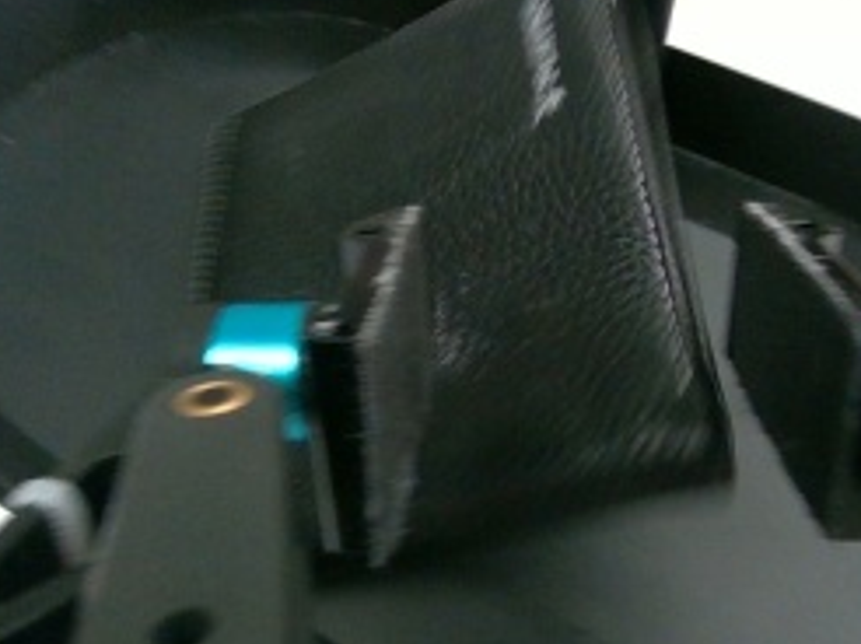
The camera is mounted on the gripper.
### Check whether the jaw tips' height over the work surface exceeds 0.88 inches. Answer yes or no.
Yes.

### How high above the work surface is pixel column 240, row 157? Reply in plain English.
It's 1.0 inches up.

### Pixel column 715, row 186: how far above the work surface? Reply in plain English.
Its height is 0.6 inches.

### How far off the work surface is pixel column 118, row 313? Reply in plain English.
It's 0.0 inches up.

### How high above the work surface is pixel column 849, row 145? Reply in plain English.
Its height is 1.4 inches.

